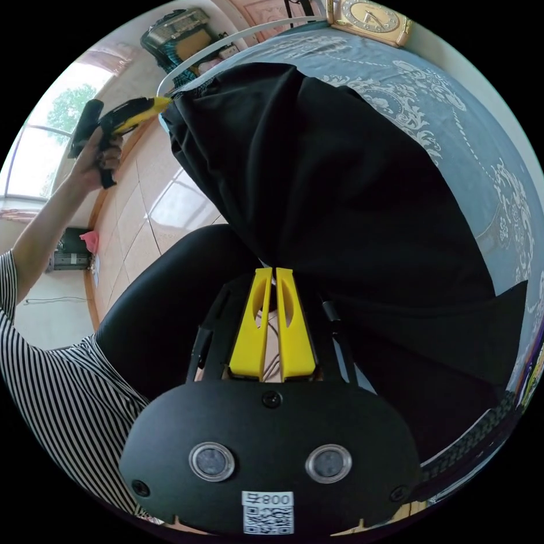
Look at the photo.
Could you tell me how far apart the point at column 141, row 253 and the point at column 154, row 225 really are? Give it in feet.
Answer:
1.4 feet
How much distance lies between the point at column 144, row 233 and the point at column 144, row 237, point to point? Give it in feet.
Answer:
0.2 feet
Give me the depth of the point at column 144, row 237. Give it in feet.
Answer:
5.4 feet
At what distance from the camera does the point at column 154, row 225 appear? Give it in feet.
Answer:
5.1 feet
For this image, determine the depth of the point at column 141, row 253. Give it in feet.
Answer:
5.4 feet
